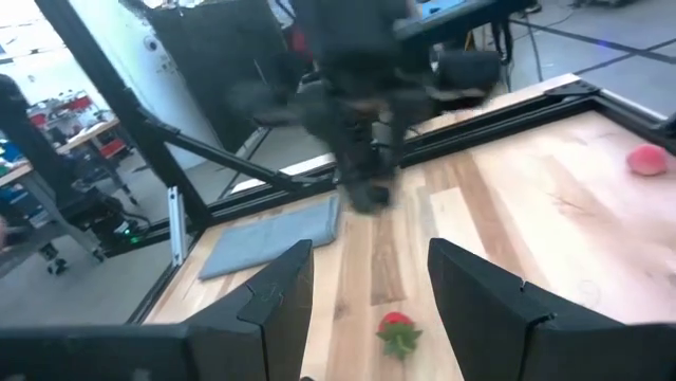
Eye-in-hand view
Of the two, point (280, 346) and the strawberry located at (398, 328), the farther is the strawberry located at (398, 328).
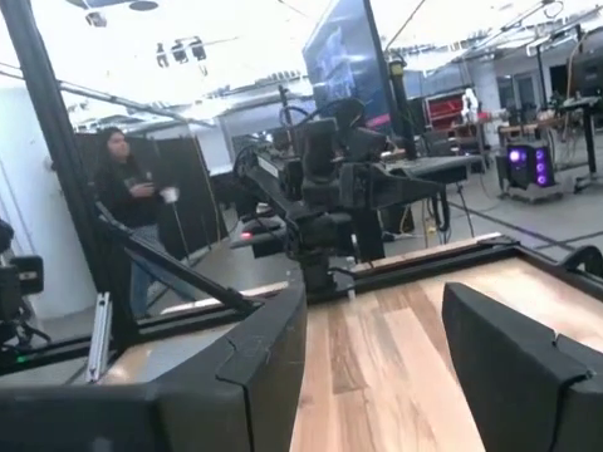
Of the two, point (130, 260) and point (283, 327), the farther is point (130, 260).
